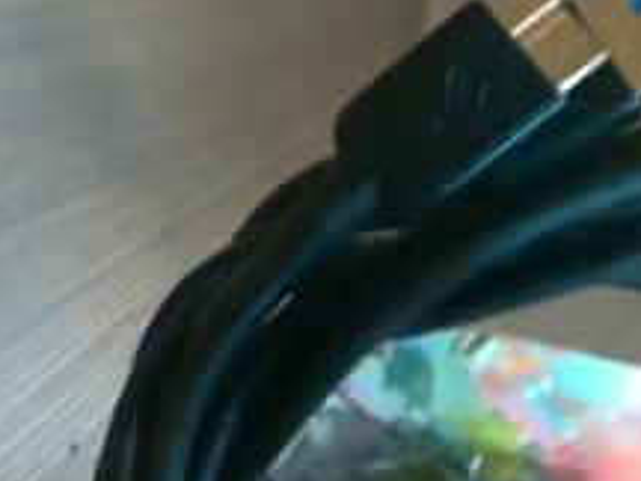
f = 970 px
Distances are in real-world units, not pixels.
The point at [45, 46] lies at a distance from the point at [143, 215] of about 4.7 inches.
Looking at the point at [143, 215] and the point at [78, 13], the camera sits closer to the point at [78, 13].
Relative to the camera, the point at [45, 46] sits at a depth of 13.1 inches.
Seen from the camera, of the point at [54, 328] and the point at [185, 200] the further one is the point at [185, 200].
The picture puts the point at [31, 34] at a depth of 12.6 inches.
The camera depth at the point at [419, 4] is 34.9 inches.
